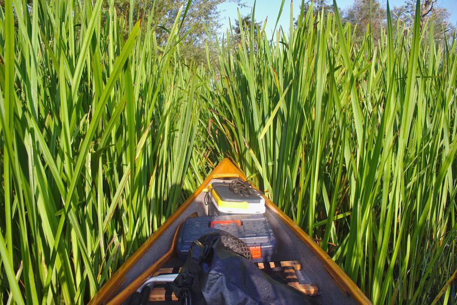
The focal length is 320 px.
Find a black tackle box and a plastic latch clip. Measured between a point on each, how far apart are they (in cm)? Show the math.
Black tackle box: at (234, 227), depth ≈ 138.4 cm
Plastic latch clip: at (225, 222), depth ≈ 141.7 cm
Gap in the image plane ≈ 4.3 cm
Depth gap = 141.7 − 138.4 = 3.3 cm
Total distance = √(gap in the image plane² + depth gap²) = √(4.3² + 3.3²) = 5.4 cm
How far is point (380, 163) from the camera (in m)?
0.955
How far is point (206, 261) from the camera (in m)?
1.035
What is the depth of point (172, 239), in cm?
135.7
